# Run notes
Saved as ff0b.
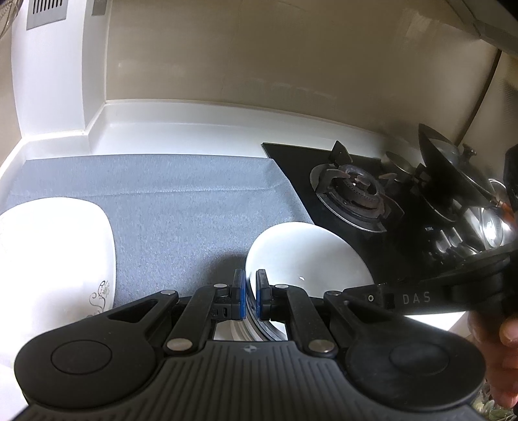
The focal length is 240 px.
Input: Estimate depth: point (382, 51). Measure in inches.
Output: It's 19.2 inches away.
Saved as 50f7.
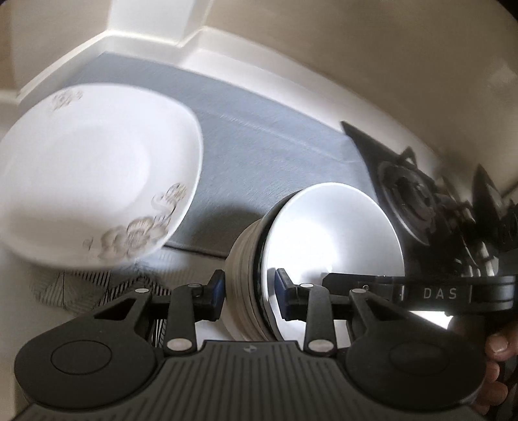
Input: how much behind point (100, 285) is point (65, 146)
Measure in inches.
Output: 1.1 inches farther.
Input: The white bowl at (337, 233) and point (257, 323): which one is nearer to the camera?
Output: The nearer one is point (257, 323).
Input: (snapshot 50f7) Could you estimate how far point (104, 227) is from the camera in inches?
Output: Its depth is about 6.4 inches.
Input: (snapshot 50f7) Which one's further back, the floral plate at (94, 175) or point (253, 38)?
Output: Farther: point (253, 38)
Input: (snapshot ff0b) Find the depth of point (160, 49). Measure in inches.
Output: Approximately 15.0 inches.
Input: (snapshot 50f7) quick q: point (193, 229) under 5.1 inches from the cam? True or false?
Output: False.
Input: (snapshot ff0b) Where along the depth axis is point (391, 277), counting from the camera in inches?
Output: That's 13.3 inches.
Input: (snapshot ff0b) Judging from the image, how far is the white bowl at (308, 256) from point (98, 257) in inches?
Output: Roughly 8.3 inches in a straight line.
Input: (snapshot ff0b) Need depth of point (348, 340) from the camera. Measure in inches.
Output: That's 2.5 inches.
